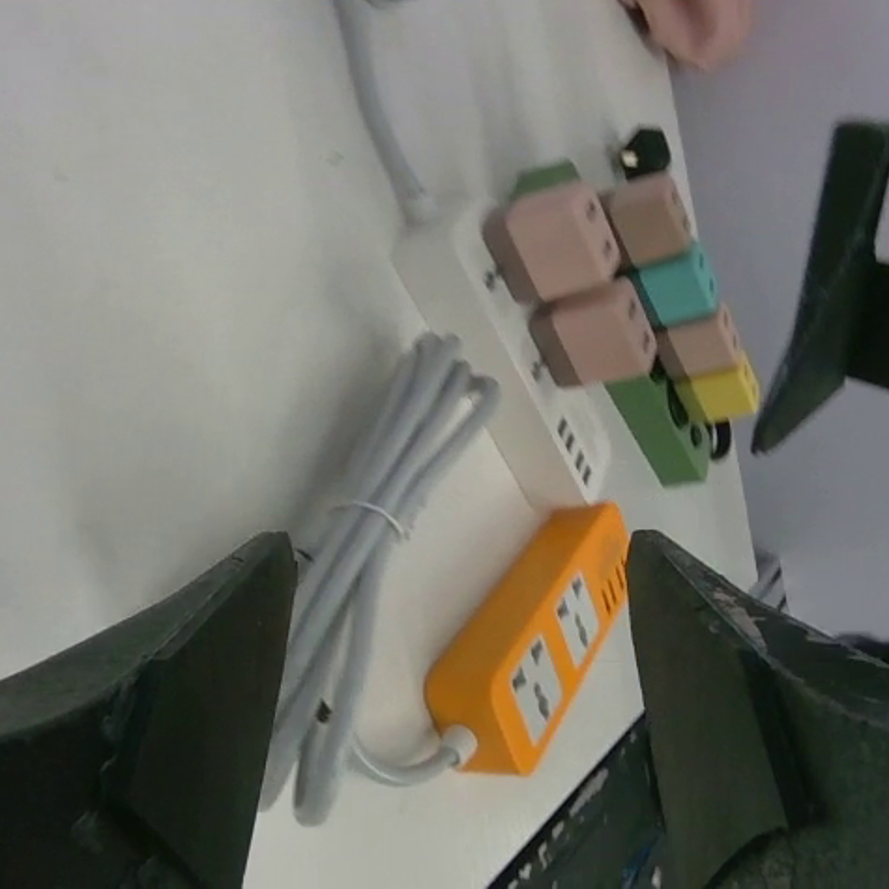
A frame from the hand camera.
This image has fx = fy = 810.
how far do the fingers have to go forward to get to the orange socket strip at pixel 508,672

2.0 in

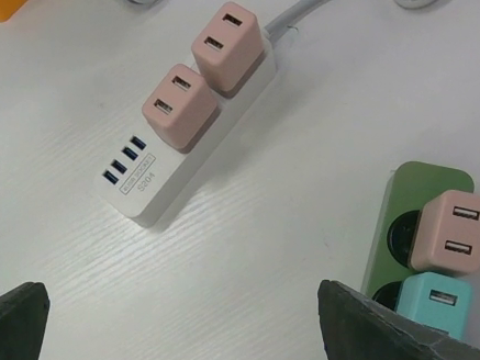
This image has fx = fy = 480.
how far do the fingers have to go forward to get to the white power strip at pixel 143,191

6.0 in

